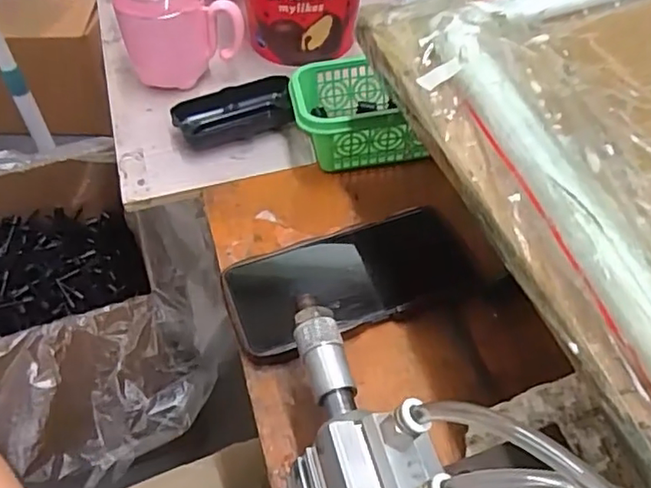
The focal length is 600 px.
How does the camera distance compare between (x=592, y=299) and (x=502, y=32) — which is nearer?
(x=592, y=299)

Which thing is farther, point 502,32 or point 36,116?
point 36,116

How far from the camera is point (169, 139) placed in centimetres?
52.2

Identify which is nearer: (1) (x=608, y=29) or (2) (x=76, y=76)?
(1) (x=608, y=29)

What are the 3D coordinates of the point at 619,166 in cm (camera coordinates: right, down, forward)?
(13.8, -3.7, 29.6)

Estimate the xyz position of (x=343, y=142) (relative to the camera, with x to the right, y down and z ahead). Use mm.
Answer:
(12, -79, 466)

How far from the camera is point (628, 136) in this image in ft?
1.011

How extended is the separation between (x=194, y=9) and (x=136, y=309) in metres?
0.374

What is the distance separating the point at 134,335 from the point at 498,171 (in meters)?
0.542

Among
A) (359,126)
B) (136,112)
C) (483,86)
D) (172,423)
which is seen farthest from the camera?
(172,423)

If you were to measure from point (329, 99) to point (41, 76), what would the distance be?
48.16 inches

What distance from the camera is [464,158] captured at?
11.99 inches

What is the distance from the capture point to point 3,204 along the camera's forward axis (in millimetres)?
906

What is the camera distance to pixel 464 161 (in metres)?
0.303

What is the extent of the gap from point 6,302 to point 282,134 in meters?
0.542

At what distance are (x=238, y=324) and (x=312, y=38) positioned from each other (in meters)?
0.309

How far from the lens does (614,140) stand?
30.7 centimetres

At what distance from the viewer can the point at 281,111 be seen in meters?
0.538

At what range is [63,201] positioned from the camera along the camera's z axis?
94.0 centimetres

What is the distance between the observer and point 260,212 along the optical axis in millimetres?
463

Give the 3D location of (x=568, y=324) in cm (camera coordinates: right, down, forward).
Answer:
(9.4, 3.2, 24.2)

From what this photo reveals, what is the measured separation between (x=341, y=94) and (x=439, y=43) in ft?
0.583

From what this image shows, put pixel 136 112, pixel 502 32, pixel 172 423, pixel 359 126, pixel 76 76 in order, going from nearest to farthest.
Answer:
pixel 502 32 < pixel 359 126 < pixel 136 112 < pixel 172 423 < pixel 76 76
